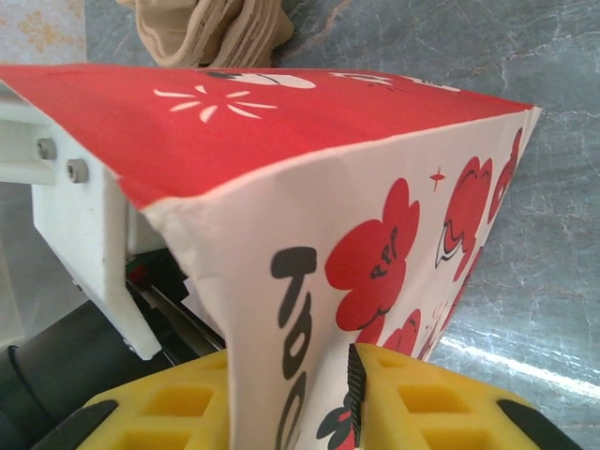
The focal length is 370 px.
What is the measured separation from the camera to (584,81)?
0.242 m

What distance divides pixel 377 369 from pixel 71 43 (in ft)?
2.539

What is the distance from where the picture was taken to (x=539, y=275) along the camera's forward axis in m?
0.270

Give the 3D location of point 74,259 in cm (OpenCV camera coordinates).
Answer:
(-6.3, 1.0, 10.0)

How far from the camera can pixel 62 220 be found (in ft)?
0.325

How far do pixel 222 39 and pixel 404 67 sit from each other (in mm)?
152

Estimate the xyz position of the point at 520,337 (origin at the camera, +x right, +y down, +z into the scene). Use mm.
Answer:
(169, 90, 282)

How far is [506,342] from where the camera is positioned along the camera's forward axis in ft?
0.947

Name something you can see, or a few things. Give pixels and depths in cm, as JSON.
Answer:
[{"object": "red paper bag", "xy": [375, 187], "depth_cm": 8.3}]

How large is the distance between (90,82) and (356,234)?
2.57 inches

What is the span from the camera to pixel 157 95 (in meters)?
0.076

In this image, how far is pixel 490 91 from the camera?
10.72 inches

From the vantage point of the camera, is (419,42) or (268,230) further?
(419,42)

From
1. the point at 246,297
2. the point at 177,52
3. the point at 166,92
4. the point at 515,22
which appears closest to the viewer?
the point at 246,297

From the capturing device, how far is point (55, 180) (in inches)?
3.78

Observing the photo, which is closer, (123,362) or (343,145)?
(343,145)

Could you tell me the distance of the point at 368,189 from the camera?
81 mm
